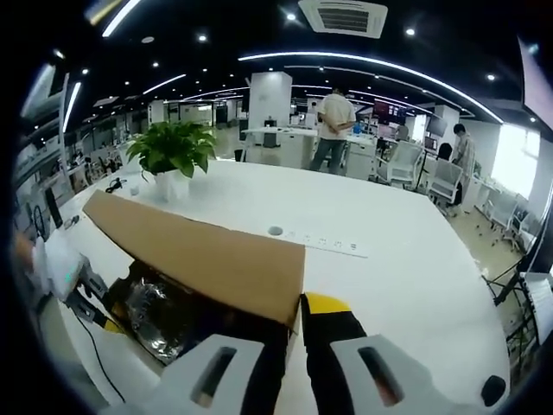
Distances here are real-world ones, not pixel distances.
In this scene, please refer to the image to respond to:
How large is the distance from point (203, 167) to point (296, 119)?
533.2 centimetres

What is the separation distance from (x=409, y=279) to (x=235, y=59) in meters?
5.105

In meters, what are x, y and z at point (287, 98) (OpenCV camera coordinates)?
(-0.087, -3.543, 4.915)

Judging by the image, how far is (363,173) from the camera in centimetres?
286.9

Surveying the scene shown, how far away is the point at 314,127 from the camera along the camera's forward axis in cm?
508.5

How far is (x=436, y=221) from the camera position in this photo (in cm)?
58.7

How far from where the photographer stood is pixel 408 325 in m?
0.240

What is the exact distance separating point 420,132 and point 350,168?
4525 mm

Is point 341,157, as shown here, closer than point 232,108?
Yes

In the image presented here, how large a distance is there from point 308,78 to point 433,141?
4.578 m

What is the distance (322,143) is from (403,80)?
4.018 metres

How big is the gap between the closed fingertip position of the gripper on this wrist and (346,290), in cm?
24.7

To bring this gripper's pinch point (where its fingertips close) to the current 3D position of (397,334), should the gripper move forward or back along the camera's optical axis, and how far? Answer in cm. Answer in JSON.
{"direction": "forward", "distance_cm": 10.1}

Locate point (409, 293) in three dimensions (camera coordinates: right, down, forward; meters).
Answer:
(0.264, 0.181, 0.307)

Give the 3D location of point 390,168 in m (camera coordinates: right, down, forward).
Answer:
(1.221, -0.521, 1.921)

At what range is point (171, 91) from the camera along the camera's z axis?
15.316ft

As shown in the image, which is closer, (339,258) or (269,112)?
(339,258)

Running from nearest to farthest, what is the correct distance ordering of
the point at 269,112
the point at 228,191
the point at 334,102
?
1. the point at 228,191
2. the point at 334,102
3. the point at 269,112

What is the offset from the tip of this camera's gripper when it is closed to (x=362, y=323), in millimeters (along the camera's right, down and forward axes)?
(117, 144, 132)

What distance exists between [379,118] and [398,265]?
3.120 metres

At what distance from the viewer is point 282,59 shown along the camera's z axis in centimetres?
346.7

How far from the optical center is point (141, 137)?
448 mm

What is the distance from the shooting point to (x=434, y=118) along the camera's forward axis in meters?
2.128

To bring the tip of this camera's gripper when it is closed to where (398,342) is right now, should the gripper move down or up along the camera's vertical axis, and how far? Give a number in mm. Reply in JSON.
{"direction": "down", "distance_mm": 175}

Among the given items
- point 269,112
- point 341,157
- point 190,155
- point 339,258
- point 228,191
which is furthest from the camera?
point 269,112

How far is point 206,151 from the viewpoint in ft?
1.820

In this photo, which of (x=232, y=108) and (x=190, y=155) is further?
(x=232, y=108)
